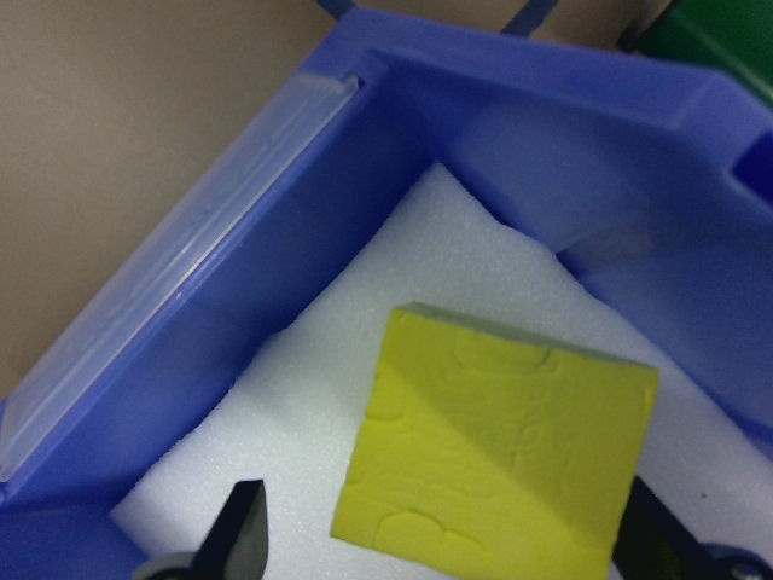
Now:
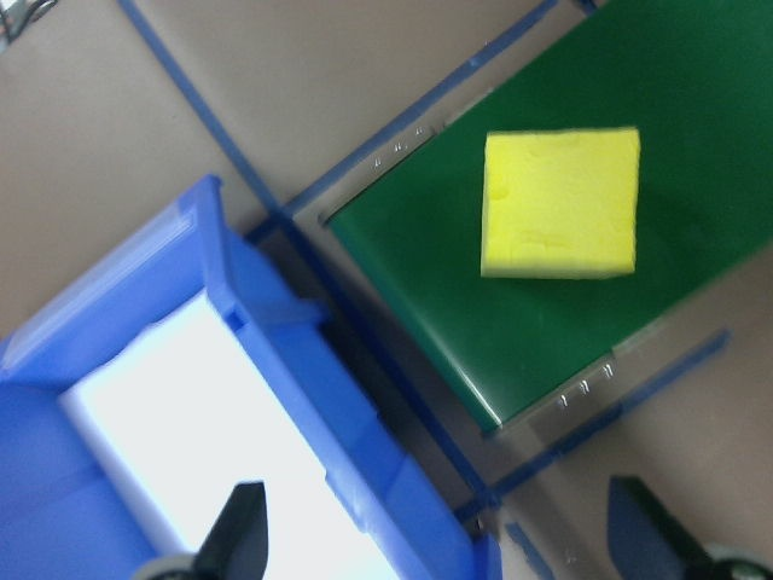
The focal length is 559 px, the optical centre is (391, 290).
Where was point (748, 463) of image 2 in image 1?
out of view
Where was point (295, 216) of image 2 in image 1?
hidden
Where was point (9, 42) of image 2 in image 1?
out of view
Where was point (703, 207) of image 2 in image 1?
out of view
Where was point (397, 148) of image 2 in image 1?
out of view
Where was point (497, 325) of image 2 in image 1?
out of view
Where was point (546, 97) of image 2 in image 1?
out of view
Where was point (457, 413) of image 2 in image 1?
out of view
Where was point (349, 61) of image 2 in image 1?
out of view
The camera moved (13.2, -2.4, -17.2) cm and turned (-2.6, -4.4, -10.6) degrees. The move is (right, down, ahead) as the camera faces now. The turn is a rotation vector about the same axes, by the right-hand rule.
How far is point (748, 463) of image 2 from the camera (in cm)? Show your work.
Match in image 1: out of view, so can't triangulate
Estimated depth ≈ 34.1 cm
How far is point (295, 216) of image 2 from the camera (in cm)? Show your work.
Match in image 1: hidden, so can't triangulate
Estimated depth ≈ 38.7 cm
